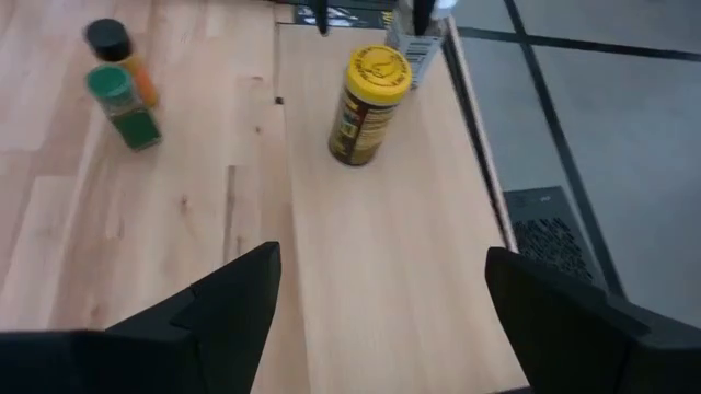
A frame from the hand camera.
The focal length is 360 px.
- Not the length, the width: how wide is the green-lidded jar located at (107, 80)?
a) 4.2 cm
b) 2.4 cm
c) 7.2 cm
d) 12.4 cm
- a
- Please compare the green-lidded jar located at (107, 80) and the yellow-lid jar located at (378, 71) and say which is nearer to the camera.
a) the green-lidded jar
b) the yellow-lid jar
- b
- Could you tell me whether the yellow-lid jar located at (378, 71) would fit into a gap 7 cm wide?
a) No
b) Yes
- b
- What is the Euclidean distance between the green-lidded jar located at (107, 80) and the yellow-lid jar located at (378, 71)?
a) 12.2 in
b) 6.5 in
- a
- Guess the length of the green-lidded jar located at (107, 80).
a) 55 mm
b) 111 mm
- b
